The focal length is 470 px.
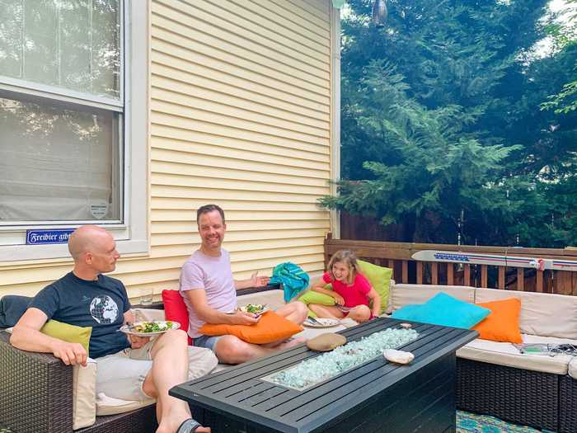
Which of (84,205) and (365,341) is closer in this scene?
(365,341)

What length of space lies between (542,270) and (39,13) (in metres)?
4.16

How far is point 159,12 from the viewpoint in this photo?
3434mm

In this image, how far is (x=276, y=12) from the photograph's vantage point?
4551mm

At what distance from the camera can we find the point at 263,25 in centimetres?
440

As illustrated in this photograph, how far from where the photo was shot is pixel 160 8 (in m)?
3.45

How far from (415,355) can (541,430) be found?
1.30m

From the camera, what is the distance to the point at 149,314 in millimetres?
3117

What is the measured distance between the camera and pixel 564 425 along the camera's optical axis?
2883mm

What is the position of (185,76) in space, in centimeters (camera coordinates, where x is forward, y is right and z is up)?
(364, -80, 109)

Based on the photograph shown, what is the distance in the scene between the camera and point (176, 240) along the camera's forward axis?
3.59m

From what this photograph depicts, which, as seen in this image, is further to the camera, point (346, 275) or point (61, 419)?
point (346, 275)

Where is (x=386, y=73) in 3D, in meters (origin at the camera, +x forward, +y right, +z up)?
(6.01, 1.25, 1.83)

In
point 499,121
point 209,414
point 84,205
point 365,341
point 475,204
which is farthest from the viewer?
point 499,121

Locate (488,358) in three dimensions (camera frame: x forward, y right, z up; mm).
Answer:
(3135, 1335, -947)

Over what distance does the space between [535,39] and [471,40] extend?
831mm

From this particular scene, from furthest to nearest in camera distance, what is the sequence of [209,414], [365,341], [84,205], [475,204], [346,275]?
[475,204] > [346,275] > [84,205] > [365,341] > [209,414]

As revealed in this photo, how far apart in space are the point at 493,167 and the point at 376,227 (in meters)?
1.66

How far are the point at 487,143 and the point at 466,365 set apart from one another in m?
3.72

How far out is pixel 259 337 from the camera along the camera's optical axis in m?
2.88

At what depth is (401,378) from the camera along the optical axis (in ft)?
6.64

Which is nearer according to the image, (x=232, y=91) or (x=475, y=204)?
(x=232, y=91)

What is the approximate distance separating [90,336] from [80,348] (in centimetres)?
37
